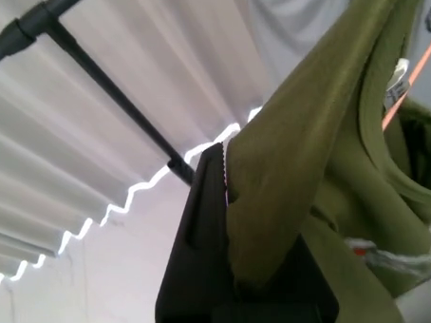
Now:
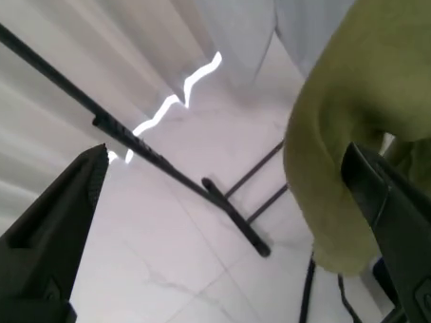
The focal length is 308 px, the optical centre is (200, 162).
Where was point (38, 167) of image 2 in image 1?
[102, 168]
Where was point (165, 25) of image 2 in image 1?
[242, 60]
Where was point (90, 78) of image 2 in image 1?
[164, 99]
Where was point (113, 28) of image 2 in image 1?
[194, 58]
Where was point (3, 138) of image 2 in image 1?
[79, 139]
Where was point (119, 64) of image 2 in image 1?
[192, 89]
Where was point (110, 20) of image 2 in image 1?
[193, 51]
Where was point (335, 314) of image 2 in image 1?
out of view
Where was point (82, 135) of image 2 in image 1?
[145, 147]
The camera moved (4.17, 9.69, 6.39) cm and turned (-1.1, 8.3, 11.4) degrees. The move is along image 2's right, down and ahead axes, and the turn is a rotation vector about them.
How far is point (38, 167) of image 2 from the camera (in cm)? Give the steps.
Same point in image 1: (102, 168)
Lens distortion: small
Without the rotation = (102, 168) rotated by (1.1, -8.3, -11.4) degrees = (53, 187)
Shift in y = 187 - 167 = 20 px
Pixels from centre = 187 - 162 = 25 px
Depth = (focal length × move down - pixels from centre × move ahead) / shift = (308 × 9.69 - 25 × 6.39) / 20 = (2984.52 - 159.75) / 20 = 2824.77 / 20 = 141.2 cm
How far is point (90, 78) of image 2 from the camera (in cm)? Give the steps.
Same point in image 1: (164, 99)
Lens distortion: small
Without the rotation = (164, 99) rotated by (1.1, -8.3, -11.4) degrees = (105, 104)
Shift in y = 104 - 78 = 26 px
Pixels from centre = 104 - 162 = -58 px
Depth = (focal length × move down - pixels from centre × move ahead) / shift = (308 × 9.69 - (-58) × 6.39) / 26 = (2984.52 - (-370.62)) / 26 = 3355.14 / 26 = 129.0 cm
